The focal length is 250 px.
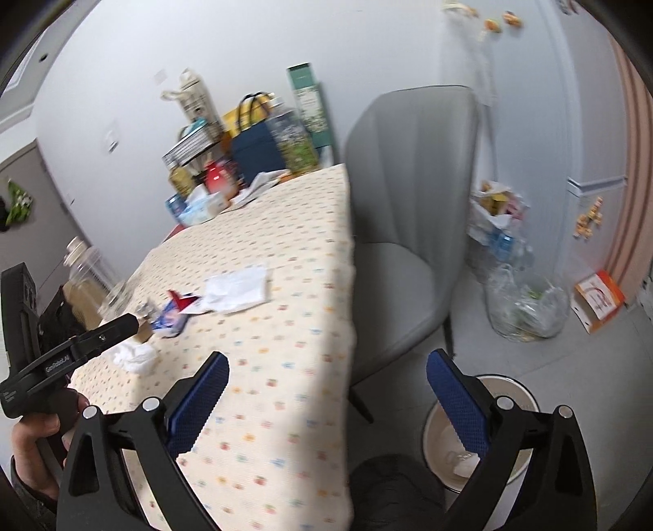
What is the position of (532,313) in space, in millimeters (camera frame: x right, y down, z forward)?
(711, 113, 645)

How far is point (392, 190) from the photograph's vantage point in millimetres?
668

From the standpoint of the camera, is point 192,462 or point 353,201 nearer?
point 192,462

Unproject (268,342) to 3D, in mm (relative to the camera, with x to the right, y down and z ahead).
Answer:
(-57, 61, 237)

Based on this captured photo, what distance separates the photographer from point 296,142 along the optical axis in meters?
0.562

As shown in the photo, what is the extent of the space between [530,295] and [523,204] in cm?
38.3

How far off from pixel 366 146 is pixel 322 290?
0.562 metres

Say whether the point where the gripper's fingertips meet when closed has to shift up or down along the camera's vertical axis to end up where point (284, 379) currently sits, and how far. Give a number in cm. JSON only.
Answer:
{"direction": "down", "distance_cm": 4.8}

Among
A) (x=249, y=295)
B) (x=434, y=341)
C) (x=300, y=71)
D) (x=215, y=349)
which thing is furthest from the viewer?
(x=434, y=341)

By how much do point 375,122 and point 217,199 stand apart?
1.652ft

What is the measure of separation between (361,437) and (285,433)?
762 mm

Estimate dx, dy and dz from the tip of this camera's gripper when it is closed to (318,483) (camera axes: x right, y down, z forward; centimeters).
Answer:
(-0.7, 11.0, 0.9)

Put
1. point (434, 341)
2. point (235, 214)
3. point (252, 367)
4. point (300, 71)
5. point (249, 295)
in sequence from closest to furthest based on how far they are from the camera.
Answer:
point (252, 367)
point (249, 295)
point (235, 214)
point (300, 71)
point (434, 341)

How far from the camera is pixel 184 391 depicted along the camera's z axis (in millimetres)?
72

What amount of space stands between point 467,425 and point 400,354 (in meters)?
0.494

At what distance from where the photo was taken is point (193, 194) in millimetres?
636

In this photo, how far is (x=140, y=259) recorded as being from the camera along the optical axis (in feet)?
4.396

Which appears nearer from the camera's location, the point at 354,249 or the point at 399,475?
the point at 399,475

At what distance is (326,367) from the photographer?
0.683 ft

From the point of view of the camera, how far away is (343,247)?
345 millimetres

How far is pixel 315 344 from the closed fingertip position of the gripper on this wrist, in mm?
94

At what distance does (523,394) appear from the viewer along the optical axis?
333 mm

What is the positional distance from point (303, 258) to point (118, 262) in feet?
5.988

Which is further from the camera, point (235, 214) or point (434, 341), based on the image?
point (434, 341)

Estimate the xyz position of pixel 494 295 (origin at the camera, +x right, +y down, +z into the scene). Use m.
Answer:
(0.623, 0.056, 0.785)

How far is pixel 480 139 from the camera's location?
831 mm

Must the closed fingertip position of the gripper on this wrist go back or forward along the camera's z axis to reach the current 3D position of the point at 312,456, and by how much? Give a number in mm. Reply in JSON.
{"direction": "forward", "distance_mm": 20}
